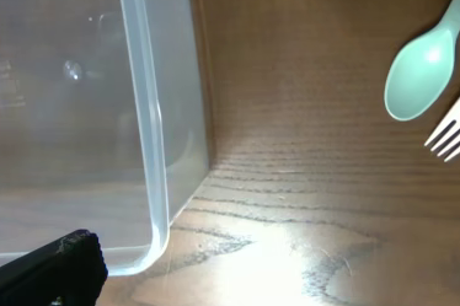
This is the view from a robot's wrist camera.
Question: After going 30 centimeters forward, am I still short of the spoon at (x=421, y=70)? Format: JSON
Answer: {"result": false}

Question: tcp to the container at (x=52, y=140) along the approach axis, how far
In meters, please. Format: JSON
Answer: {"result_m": 0.170}

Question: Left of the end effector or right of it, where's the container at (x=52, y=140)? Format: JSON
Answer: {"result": "left"}

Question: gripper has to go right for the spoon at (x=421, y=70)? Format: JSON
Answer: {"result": true}

